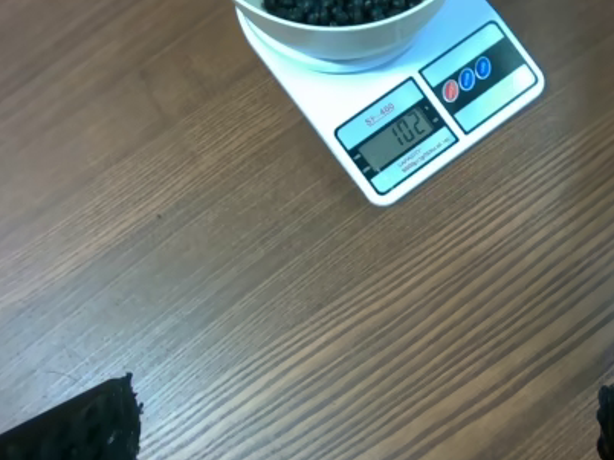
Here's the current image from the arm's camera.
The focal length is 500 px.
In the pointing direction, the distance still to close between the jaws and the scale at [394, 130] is 26 cm.
